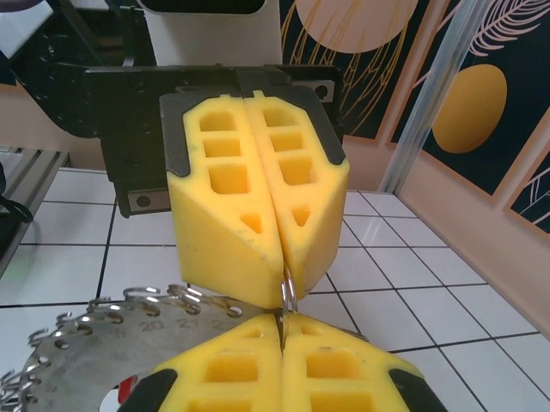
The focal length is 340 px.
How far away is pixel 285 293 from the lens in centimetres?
7.9

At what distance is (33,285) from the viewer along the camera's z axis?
366mm

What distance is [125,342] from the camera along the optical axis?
0.111 metres

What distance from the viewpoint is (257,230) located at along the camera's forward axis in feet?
0.268

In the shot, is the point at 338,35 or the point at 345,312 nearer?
the point at 345,312

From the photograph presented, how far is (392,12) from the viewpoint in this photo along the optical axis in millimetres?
649

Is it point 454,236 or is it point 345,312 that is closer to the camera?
point 345,312

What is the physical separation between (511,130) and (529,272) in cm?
24.9

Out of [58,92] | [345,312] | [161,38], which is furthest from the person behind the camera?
[345,312]

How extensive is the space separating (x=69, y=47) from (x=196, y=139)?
148mm

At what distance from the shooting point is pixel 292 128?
102 millimetres

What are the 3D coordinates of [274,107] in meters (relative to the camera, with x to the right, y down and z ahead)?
(0.000, -0.032, 0.108)

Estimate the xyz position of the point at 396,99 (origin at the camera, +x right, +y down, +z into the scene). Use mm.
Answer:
(271, -244, 752)

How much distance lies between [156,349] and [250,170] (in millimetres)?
70

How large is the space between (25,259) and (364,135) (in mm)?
670

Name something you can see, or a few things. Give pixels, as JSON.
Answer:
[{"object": "keyring", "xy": [70, 365]}]

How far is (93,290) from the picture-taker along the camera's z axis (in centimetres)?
37.9

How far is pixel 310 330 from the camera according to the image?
8.1 cm
